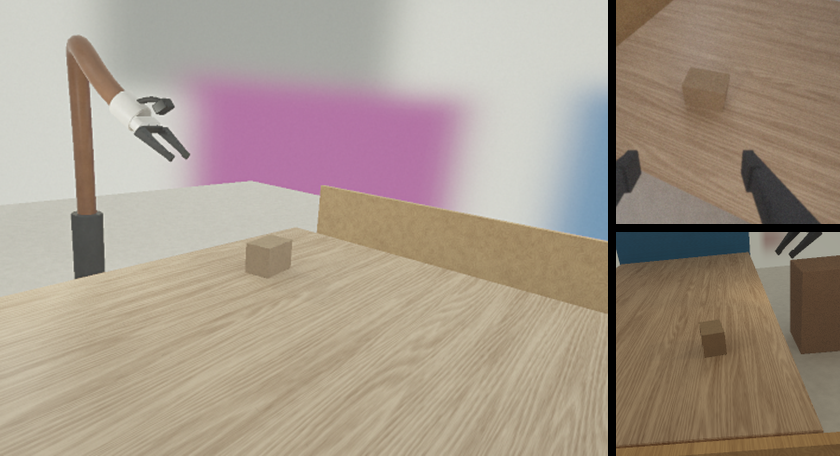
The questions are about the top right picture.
From this vantage point, how far off is the box seen at (705, 89)?
approximately 36.2 cm
Which object, pixel (652, 160) or pixel (656, 77), has more distance to the camera?
pixel (656, 77)
Say the depth of pixel (707, 29).
approximately 62.4 cm
Compute the depth of pixel (641, 160) in camera coordinates.
approximately 32.7 cm
Depth to pixel (750, 131), please.
approximately 39.8 cm
